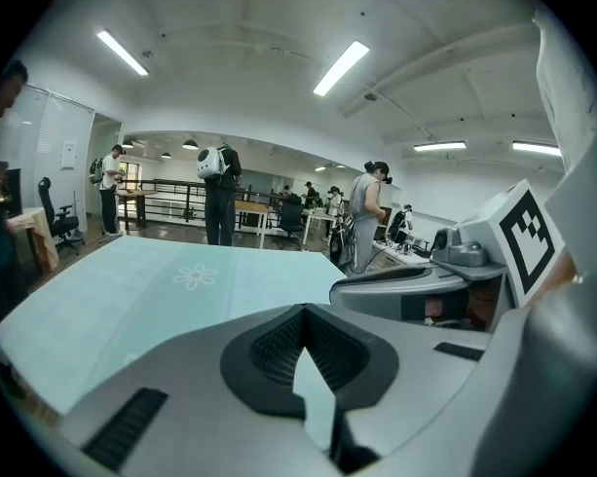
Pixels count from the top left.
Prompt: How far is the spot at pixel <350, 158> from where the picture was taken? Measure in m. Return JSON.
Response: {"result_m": 3.36}

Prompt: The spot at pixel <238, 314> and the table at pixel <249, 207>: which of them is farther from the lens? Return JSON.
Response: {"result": "table at pixel <249, 207>"}

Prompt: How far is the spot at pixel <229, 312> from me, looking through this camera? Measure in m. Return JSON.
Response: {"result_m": 0.35}

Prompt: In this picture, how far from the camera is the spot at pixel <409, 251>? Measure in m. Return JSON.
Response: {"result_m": 1.27}

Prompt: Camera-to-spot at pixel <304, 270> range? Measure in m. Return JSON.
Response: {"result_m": 0.67}

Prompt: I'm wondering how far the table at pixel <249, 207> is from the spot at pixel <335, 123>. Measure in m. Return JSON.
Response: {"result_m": 2.91}

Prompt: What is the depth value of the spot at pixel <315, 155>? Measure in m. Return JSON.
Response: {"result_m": 3.11}

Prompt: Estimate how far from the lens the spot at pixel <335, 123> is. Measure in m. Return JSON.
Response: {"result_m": 2.97}

